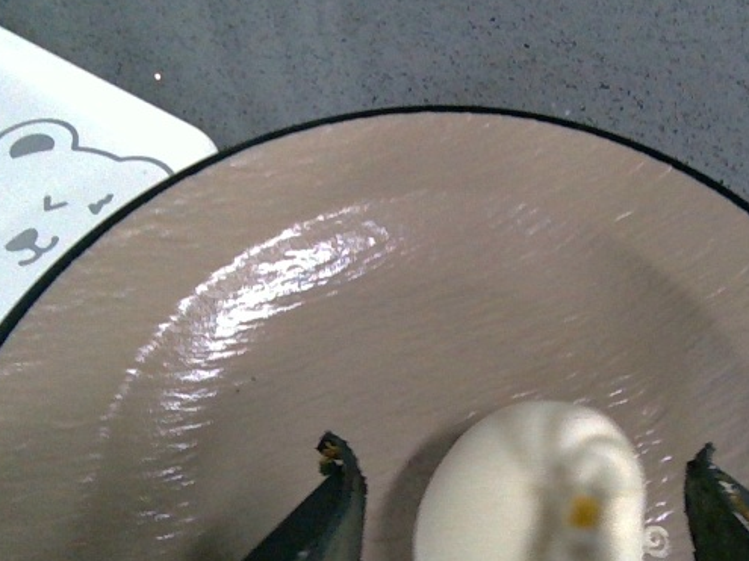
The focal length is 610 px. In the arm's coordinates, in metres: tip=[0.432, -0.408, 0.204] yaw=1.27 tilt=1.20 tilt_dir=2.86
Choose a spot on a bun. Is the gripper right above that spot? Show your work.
Bun: at (527, 540)
Spot straight below the gripper: (512, 524)
Gap right in the image ≈ 0.002 m
Gap up in the image ≈ -0.004 m
Image right, in the arm's axes = (cos(yaw), sin(yaw)) = (cos(1.27), sin(1.27)) = (0.296, 0.955)
Image up, in the arm's axes = (-sin(yaw), cos(yaw)) = (-0.955, 0.296)
Move = gap right · image right + gap up · image up = 0.002 · (0.296, 0.955) + (-0.004) · (-0.955, 0.296) = (0.004, 0.001) m
Goal = tip + move = (0.432, -0.408) + (0.004, 0.001) = (0.436, -0.407) m
Distance to move = √(0.004² + 0.001²) = 0.004 m
Lined up (within 0.02 m)? 0.004 < 0.02, so yes
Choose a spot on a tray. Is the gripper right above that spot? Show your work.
Tray: at (50, 179)
Spot straight below the gripper: (512, 524)
Gap right in the image ≈ -0.179 m
Gap up in the image ≈ 0.160 m
Image right, in the arm's axes = (cos(yaw), sin(yaw)) = (cos(1.27), sin(1.27)) = (0.296, 0.955)
Image up, in the arm's axes = (-sin(yaw), cos(yaw)) = (-0.955, 0.296)
Move = gap right · image right + gap up · image up = -0.179 · (0.296, 0.955) + 0.160 · (-0.955, 0.296) = (-0.206, -0.124) m
Goal = tip + move = (0.432, -0.408) + (-0.206, -0.124) = (0.226, -0.532) m
Distance to move = √((-0.206)² + (-0.124)²) = 0.240 m
Lined up (within 0.02 m)? 0.240 ≥ 0.02, so no
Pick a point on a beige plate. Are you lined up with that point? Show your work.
Beige plate: at (433, 254)
Spot straight below the gripper: (512, 524)
Gap right in the image ≈ -0.020 m
Gap up in the image ≈ 0.090 m
Image right, in the arm's axes = (cos(yaw), sin(yaw)) = (cos(1.27), sin(1.27)) = (0.296, 0.955)
Image up, in the arm's axes = (-sin(yaw), cos(yaw)) = (-0.955, 0.296)
Move = gap right · image right + gap up · image up = -0.020 · (0.296, 0.955) + 0.090 · (-0.955, 0.296) = (-0.092, 0.008) m
Goal = tip + move = (0.432, -0.408) + (-0.092, 0.008) = (0.340, -0.400) m
Distance to move = √((-0.092)² + 0.008²) = 0.092 m
Lined up (within 0.02 m)? 0.092 ≥ 0.02, so no
